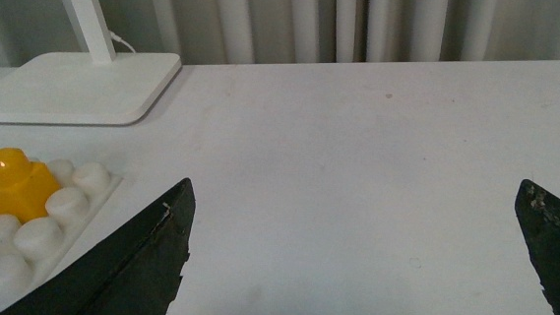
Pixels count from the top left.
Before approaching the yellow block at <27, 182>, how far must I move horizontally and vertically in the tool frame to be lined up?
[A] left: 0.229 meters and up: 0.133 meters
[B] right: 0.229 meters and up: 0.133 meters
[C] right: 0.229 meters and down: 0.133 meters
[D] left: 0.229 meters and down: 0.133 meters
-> [D]
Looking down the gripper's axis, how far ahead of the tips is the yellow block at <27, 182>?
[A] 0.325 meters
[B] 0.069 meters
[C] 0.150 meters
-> [C]
